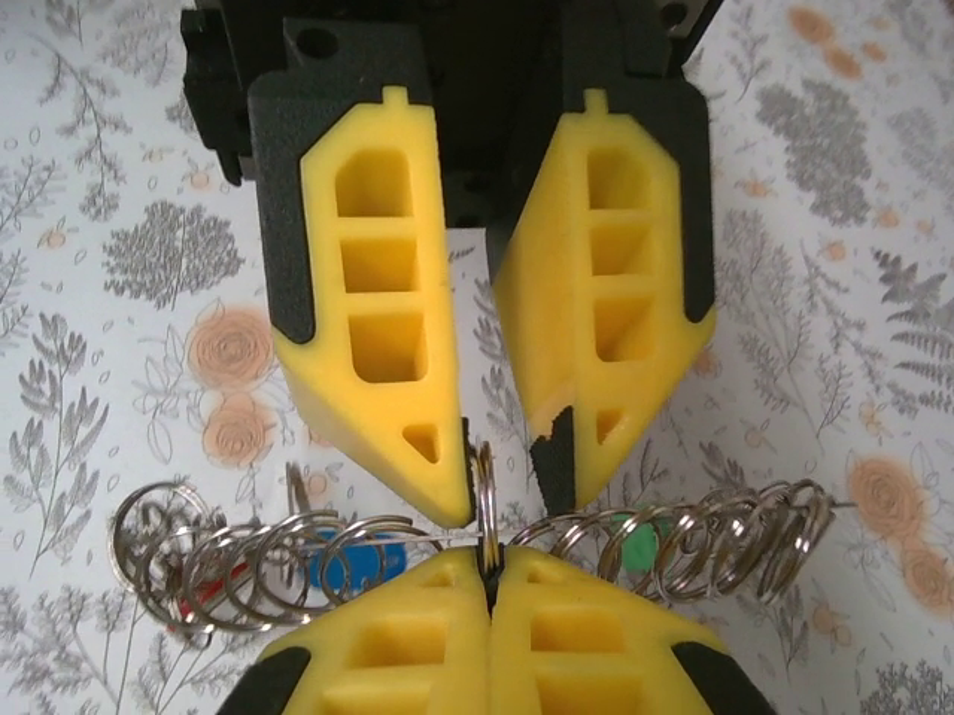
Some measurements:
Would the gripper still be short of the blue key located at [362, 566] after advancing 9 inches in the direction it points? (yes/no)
no
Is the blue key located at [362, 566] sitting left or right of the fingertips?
left
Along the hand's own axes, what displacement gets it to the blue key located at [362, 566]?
1.8 inches to the left; 3.9 inches down; 4.0 inches forward
